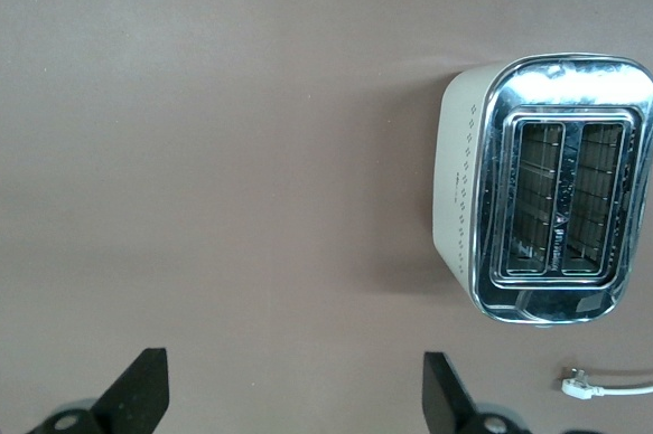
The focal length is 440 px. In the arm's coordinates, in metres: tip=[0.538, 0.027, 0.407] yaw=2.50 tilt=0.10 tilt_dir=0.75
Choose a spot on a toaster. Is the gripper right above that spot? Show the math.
Toaster: pixel (544, 137)
Spot straight below the gripper: (321, 182)
Gap right in the picture ≈ 0.208 m
Gap up in the picture ≈ 0.067 m
Picture right, in the arm's axes = (cos(yaw), sin(yaw)) = (cos(2.50), sin(2.50)) = (-0.801, 0.598)
Picture up, in the arm's axes = (-sin(yaw), cos(yaw)) = (-0.598, -0.801)
Move = gap right × picture right + gap up × picture up = 0.208 × (-0.801, 0.598) + 0.067 × (-0.598, -0.801) = (-0.207, 0.071) m
New position = tip + move = (0.538, 0.027) + (-0.207, 0.071) = (0.331, 0.098) m
Distance to move = √((-0.207)² + 0.071²) = 0.219 m
Lined up (within 0.02 m)? 0.219 ≥ 0.02, so no
